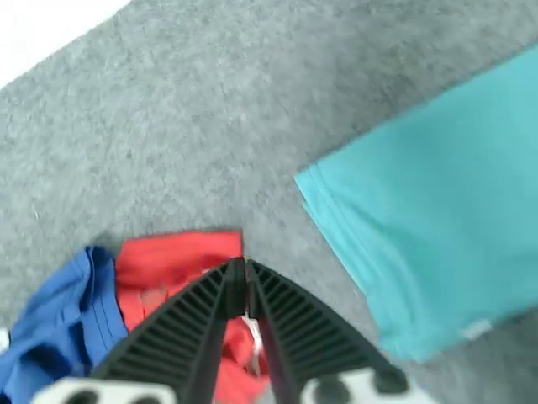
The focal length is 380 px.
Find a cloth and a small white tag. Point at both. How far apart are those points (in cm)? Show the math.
Cloth: at (423, 206), depth ≈ 26.0 cm
Small white tag: at (481, 327), depth ≈ 24.8 cm
Difference across the image ≈ 8.5 cm
Depth difference = 26.0 - 24.8 = 1.2 cm
Total distance = √(difference across the image² + depth difference²) = √(8.5² + 1.2²) = 8.6 cm
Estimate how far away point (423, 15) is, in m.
0.267
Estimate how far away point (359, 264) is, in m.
0.269
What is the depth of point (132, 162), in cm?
32.4
